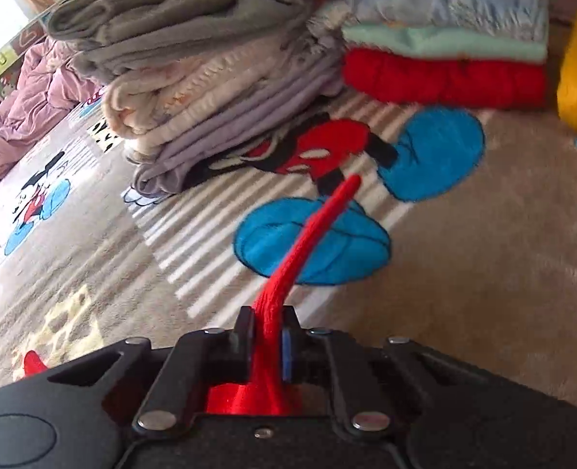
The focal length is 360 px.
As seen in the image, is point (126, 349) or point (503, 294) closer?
point (126, 349)

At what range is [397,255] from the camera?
0.709 ft

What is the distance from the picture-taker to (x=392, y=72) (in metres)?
0.298

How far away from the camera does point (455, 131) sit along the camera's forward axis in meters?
0.261

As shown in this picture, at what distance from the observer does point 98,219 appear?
1.333ft

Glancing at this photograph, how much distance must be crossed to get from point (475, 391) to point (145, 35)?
345mm

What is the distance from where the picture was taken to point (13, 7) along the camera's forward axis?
40.49 inches

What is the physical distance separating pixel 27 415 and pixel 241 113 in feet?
1.102

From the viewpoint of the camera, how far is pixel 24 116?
1013 mm

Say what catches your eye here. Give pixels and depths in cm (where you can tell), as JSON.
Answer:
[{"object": "cartoon blanket", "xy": [481, 258], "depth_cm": 19.0}, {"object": "red garment", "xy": [297, 254]}]

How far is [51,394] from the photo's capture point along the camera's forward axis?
0.061 metres

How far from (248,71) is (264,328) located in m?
0.285

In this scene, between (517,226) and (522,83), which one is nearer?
(517,226)

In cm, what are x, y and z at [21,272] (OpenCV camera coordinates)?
(-38.6, 5.6, 41.8)

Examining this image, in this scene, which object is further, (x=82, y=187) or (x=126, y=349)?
(x=82, y=187)

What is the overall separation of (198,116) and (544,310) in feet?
1.103

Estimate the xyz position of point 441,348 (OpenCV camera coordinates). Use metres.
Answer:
(0.080, 0.059, 0.169)

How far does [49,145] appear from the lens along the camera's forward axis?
85.7 centimetres
